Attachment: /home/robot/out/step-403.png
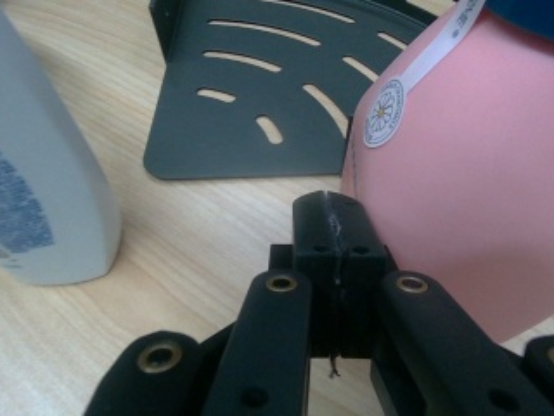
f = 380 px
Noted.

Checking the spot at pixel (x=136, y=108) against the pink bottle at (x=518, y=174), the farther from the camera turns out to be the spot at pixel (x=136, y=108).
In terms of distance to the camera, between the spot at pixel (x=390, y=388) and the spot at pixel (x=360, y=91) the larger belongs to the spot at pixel (x=360, y=91).
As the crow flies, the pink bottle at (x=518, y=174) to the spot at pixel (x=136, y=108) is 20.7 centimeters.
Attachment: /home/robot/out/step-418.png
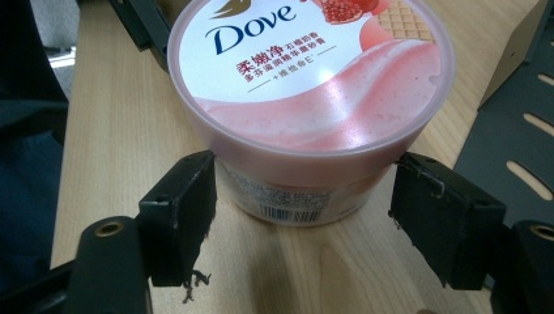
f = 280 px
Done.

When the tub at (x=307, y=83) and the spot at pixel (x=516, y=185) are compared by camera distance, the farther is the spot at pixel (x=516, y=185).
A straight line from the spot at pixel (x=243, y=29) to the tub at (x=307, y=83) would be 2.8 centimeters long.
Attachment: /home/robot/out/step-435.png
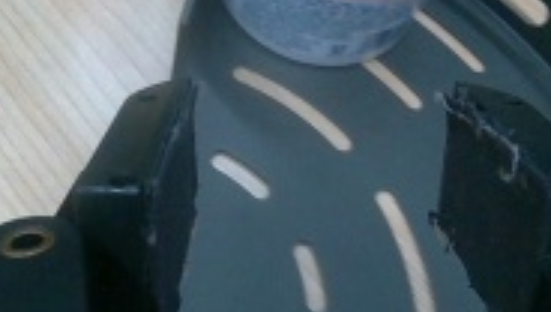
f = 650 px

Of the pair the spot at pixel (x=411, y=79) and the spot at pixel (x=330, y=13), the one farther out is the spot at pixel (x=411, y=79).
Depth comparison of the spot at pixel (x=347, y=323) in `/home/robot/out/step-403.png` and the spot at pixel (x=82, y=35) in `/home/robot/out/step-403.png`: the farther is the spot at pixel (x=82, y=35) in `/home/robot/out/step-403.png`.
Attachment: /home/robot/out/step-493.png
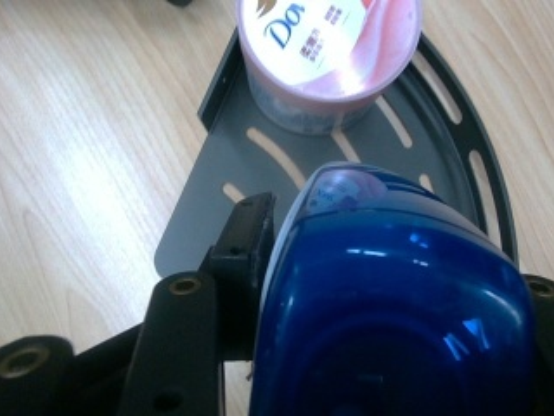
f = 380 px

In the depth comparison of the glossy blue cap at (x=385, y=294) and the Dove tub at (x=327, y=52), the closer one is the glossy blue cap.
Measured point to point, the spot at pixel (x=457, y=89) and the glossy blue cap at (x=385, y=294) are 20.7 centimeters apart.
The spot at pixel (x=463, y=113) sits 23.2 centimeters from the camera.
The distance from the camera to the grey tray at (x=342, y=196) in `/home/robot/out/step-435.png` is 25.3 centimeters.
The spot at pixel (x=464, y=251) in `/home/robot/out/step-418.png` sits 6.8 centimeters from the camera.
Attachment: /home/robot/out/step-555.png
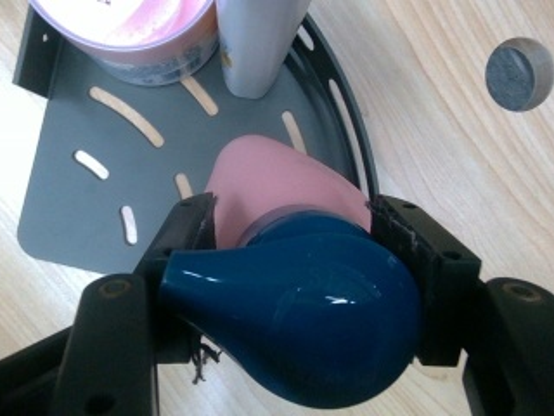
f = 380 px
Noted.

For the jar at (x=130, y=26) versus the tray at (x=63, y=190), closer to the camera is the jar.
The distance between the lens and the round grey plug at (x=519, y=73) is 26.7 centimeters.
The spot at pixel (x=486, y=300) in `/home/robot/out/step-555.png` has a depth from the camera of 7.2 centimeters.
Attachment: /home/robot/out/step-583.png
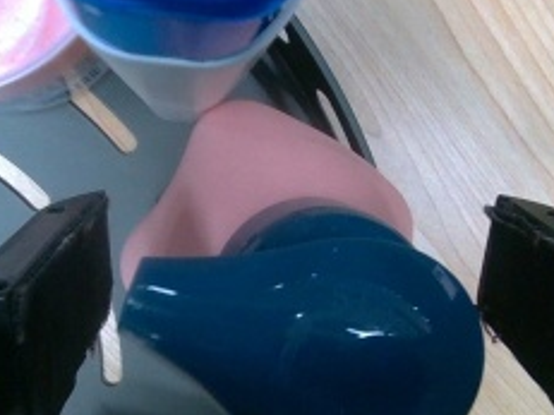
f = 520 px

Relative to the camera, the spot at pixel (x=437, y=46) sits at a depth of 22.0 centimeters.
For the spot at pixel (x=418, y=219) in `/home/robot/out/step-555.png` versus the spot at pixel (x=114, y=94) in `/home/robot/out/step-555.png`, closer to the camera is the spot at pixel (x=418, y=219) in `/home/robot/out/step-555.png`.
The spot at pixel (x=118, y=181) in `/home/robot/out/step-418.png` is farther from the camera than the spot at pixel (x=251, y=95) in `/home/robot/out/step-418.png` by 8.0 centimeters.
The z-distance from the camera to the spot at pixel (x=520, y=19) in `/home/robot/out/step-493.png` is 26.7 centimeters.
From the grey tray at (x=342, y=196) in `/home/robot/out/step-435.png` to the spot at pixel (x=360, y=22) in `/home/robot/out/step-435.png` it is 6.7 centimeters.
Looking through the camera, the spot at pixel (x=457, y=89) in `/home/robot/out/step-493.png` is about 22.5 centimeters away.
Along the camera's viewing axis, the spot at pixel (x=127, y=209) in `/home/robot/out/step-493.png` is 25.2 centimeters out.
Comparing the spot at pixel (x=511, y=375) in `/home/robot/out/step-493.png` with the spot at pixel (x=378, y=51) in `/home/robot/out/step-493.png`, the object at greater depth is the spot at pixel (x=378, y=51) in `/home/robot/out/step-493.png`.
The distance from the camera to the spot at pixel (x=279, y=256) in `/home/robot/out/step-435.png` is 23.6 centimeters.
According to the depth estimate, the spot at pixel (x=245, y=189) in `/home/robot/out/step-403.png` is 19.0 centimeters from the camera.
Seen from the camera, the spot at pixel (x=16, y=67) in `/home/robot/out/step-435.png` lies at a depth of 24.6 centimeters.
